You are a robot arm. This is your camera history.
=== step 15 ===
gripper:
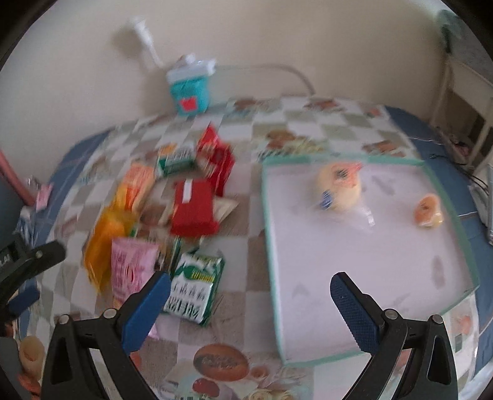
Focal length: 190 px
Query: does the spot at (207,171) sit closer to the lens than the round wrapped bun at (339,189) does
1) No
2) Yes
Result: 1
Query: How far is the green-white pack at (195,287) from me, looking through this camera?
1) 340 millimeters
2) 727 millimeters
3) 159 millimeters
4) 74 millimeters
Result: 3
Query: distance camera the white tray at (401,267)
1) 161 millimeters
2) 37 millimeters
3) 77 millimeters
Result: 1
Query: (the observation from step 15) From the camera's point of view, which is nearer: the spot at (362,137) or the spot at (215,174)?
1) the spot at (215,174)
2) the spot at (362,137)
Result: 1
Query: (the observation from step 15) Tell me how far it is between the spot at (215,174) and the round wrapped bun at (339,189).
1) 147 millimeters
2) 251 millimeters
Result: 1
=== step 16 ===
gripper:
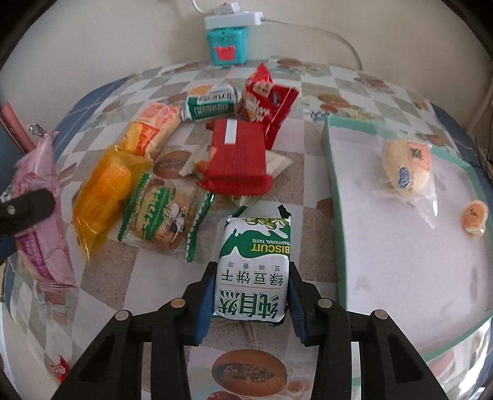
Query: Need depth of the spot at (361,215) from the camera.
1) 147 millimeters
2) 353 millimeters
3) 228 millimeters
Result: 1
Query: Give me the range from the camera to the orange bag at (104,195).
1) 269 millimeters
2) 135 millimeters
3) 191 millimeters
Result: 2
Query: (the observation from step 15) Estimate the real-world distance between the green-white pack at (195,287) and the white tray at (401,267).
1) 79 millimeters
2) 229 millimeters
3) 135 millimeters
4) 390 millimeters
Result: 2
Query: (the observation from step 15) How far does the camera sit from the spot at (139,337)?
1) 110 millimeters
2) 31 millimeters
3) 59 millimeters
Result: 3
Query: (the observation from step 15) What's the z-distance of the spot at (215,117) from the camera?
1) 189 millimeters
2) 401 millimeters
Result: 2
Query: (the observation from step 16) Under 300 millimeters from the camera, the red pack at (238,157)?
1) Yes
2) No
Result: 1
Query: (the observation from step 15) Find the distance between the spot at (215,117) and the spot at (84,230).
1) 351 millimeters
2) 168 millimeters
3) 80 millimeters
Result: 1
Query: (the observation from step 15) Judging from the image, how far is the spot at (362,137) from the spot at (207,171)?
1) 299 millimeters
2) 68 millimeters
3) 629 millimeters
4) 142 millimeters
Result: 1
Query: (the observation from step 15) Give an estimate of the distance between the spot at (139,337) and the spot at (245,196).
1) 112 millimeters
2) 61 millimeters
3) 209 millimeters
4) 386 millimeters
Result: 3
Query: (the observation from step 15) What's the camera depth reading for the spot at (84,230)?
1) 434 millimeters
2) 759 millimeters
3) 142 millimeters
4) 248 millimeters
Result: 4
